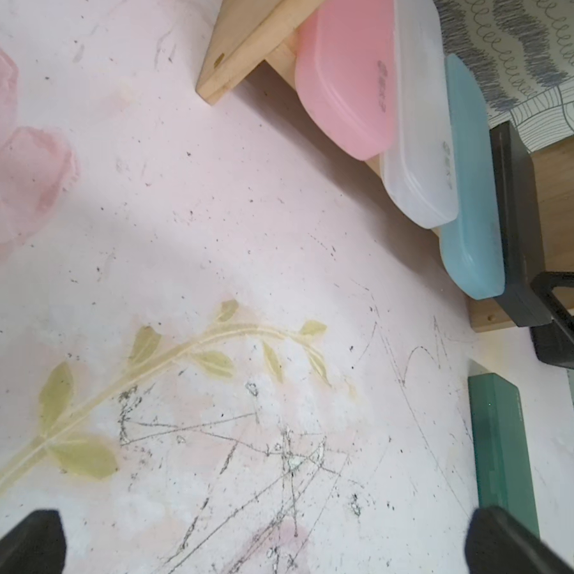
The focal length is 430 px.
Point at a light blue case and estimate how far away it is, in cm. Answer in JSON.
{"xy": [472, 244], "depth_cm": 31.4}
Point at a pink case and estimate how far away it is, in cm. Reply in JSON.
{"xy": [344, 66], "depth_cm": 24.0}
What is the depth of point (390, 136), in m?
0.263
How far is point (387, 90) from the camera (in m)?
0.270
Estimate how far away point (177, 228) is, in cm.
24.1
